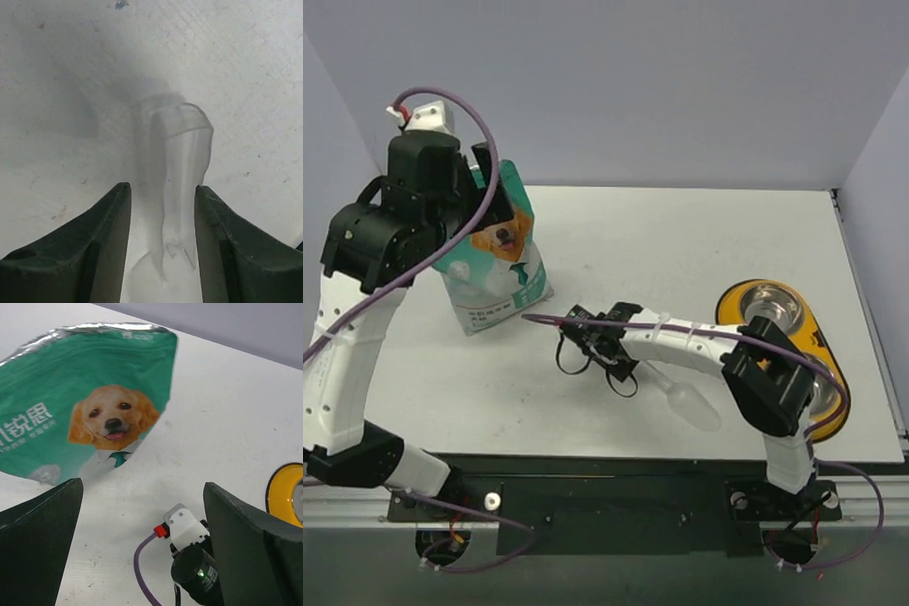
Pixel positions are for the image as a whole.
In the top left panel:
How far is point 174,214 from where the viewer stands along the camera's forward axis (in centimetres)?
21.3

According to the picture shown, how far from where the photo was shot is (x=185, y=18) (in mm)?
144

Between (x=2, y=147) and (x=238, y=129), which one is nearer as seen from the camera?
(x=2, y=147)

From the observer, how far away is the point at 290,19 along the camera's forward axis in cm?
16.2

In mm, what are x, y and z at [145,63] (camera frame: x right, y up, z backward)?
(-2, 38, -150)

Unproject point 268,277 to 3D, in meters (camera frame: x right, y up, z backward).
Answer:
(0.016, -0.017, -0.046)

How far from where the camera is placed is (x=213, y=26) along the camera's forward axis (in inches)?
5.93

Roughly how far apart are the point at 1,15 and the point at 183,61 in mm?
76

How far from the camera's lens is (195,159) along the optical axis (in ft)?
0.63

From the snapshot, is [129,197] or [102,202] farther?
[129,197]

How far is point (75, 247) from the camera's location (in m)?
0.08

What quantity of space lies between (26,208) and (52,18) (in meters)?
0.09

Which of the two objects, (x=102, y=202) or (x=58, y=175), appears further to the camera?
(x=58, y=175)

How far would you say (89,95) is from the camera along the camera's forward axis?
150 mm

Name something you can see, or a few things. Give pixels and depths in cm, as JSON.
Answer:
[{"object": "scoop", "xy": [176, 193], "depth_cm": 20.2}]

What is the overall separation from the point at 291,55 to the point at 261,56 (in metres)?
0.02

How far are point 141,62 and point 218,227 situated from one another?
8.5 centimetres

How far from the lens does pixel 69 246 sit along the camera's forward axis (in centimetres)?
8.0
